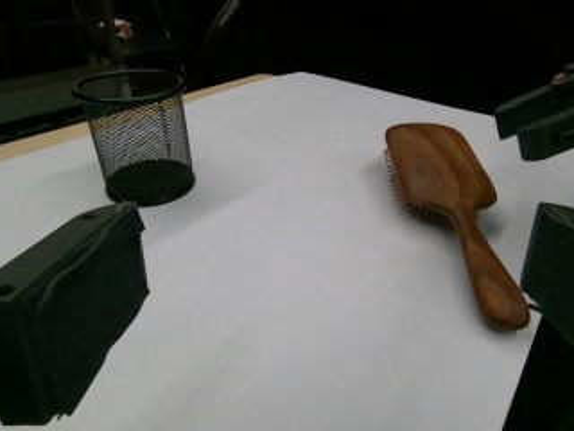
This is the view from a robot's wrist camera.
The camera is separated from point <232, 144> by 471 mm.
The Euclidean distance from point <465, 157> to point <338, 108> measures 271 mm.
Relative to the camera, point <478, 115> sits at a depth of 570 mm.
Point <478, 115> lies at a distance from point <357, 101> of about 183 mm.
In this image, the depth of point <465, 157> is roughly 347 mm.
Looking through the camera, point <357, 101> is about 608 mm away.
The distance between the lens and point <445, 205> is 305 mm.
